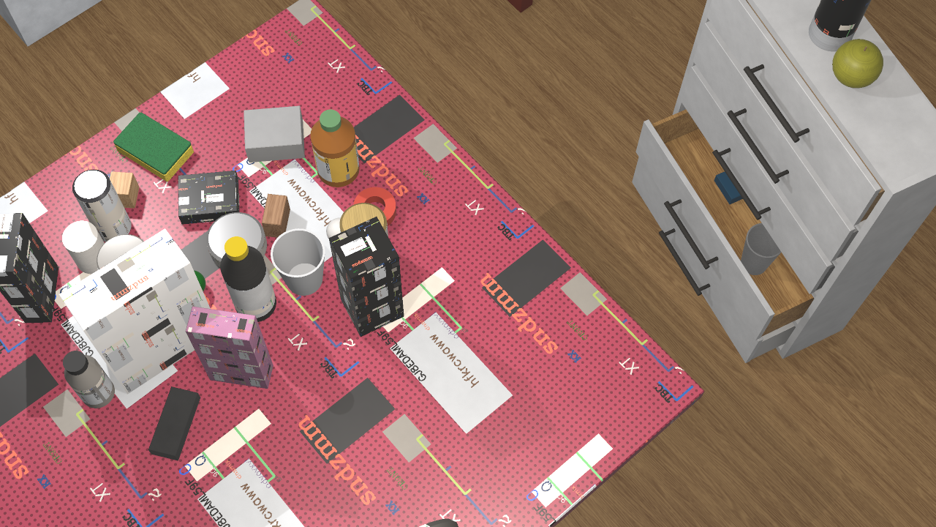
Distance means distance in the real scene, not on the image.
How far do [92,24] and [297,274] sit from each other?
5.103 feet

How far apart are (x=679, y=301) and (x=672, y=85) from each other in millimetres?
576

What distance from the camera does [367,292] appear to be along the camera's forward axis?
5.460 ft

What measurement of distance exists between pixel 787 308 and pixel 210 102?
1221 millimetres

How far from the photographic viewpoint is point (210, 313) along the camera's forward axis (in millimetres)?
1599

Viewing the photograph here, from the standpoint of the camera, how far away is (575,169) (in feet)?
9.585

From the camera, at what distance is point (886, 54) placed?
2.164 m

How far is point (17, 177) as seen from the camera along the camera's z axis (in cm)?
289.2

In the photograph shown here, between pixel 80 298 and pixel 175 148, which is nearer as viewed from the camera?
pixel 80 298

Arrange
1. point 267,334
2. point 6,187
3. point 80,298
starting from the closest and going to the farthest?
point 80,298, point 267,334, point 6,187

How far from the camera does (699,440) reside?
8.665ft

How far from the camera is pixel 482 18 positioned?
310.4 cm

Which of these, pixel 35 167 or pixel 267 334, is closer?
pixel 267 334

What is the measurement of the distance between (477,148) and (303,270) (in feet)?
3.884

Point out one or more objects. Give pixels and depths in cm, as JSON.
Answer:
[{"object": "block", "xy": [125, 187], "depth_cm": 183.4}, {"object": "bottle", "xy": [247, 279], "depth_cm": 167.1}]

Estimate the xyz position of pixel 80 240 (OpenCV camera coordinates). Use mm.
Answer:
(-550, -33, 1764)

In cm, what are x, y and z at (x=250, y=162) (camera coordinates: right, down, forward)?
(-33.4, -15.5, 190.4)

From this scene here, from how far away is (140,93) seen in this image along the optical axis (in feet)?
9.830
